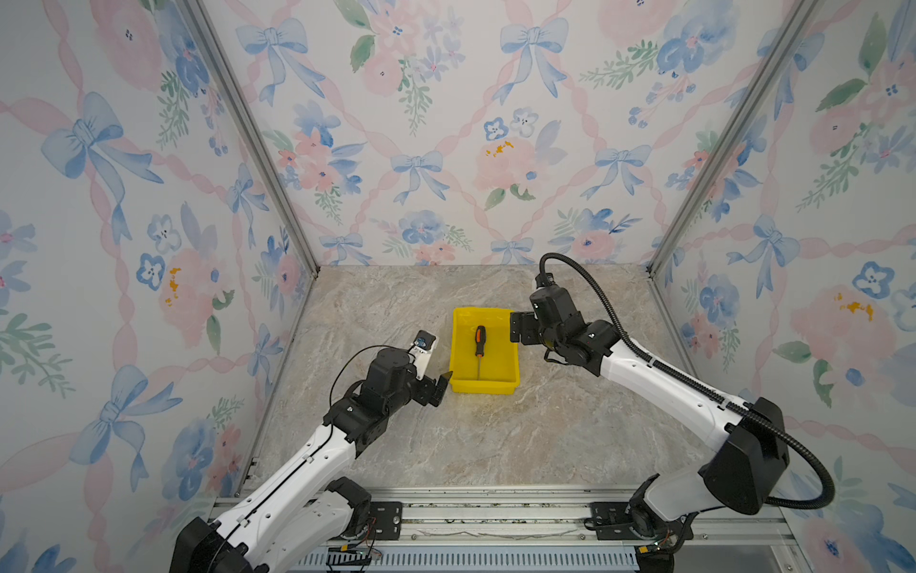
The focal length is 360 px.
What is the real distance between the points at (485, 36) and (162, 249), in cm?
75.6
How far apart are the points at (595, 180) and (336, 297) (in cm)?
86.1
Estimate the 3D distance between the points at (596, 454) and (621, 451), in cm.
6.1
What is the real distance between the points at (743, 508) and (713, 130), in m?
0.87
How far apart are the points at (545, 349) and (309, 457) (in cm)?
69.8
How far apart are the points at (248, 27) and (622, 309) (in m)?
1.17
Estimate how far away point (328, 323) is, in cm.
108.5
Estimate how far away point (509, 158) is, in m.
0.96
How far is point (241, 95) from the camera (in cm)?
82.3
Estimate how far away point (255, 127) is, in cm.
87.9
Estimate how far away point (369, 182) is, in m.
1.02
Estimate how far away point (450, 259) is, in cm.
123.7
